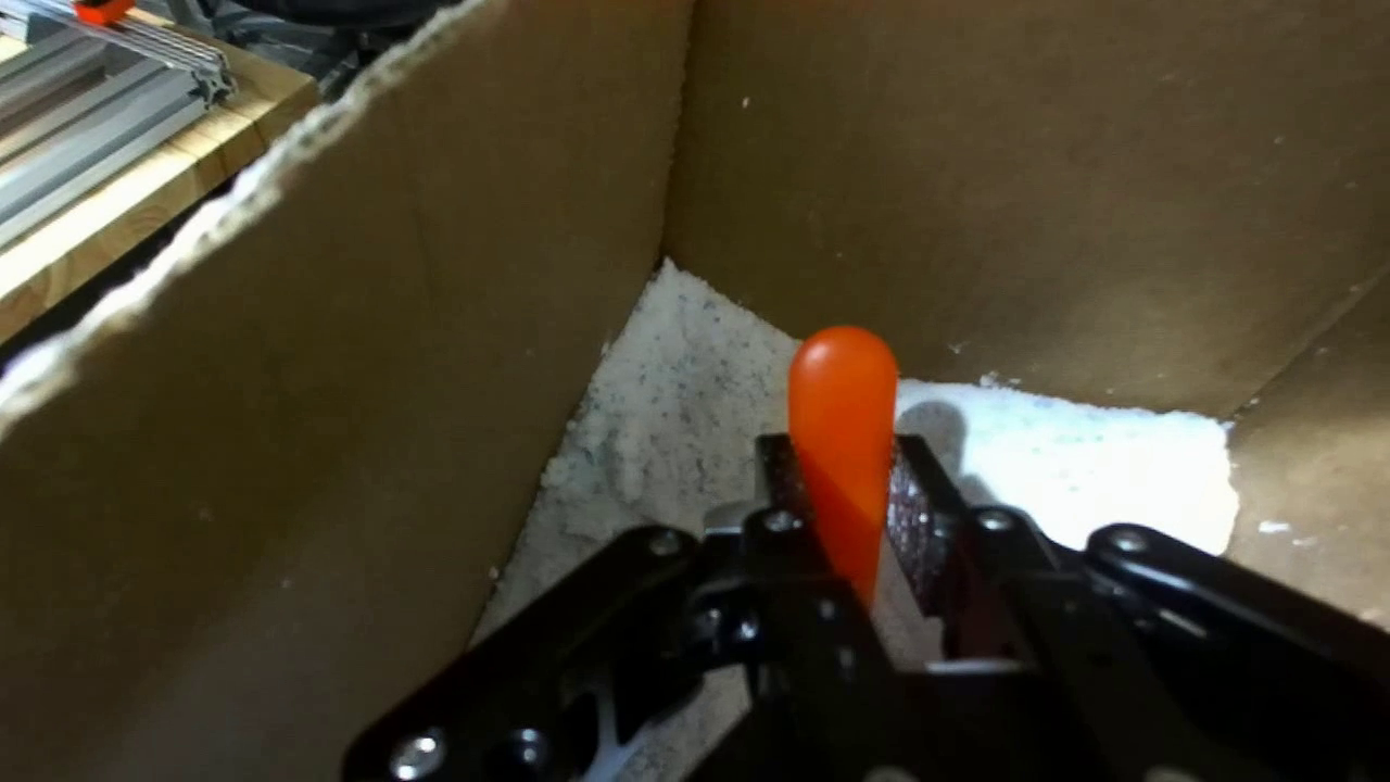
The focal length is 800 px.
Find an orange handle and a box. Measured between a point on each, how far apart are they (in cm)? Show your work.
Orange handle: pixel (842, 389), depth ≈ 15.3 cm
Box: pixel (1059, 183), depth ≈ 16.2 cm
Offset in the image plane ≈ 6.2 cm
Depth offset = 16.2 − 15.3 = 0.9 cm
Total distance = √(offset in the image plane² + depth offset²) = √(6.2² + 0.9²) = 6.3 cm
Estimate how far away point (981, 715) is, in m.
0.090
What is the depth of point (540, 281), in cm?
14.3
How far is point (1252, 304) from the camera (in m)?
0.170
